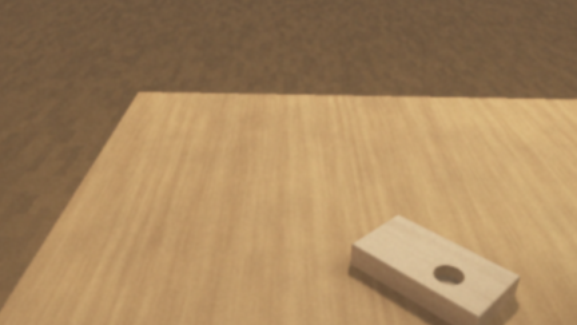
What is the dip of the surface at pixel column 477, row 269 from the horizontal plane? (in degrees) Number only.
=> 0
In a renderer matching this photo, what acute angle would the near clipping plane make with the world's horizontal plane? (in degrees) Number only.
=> 62
